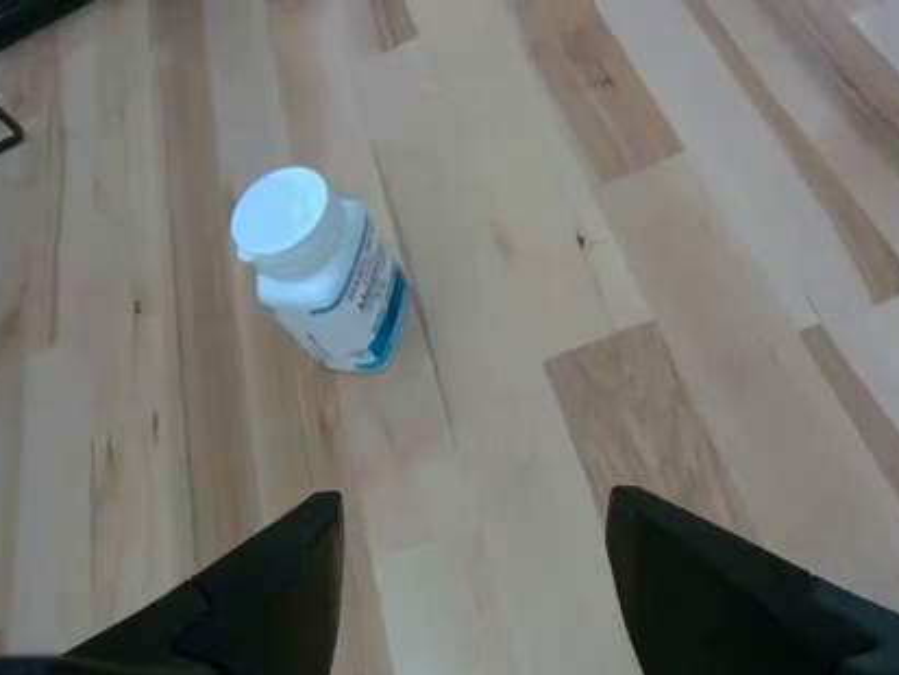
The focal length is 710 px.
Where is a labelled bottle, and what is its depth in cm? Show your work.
Position in the image: (331, 281)
Edge pixels: (265, 175), (380, 368)
Span in pixels = √((380 − 265)² + (368 − 175)²) = 225 px
Actual span ≈ 9.0 cm
Depth = focal length × actual span / span in pixels = 710 × 9.0 / 225 = 28.4 cm
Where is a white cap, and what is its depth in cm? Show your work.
Position in the image: (288, 214)
Edge pixels: (231, 221), (342, 221)
Span in pixels = 342 − 231 = 111 px
Actual span ≈ 4.1 cm
Depth = focal length × actual span / span in pixels = 710 × 4.1 / 111 = 26.2 cm
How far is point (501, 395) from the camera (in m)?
0.28
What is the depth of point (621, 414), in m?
0.26
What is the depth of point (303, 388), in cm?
31.7
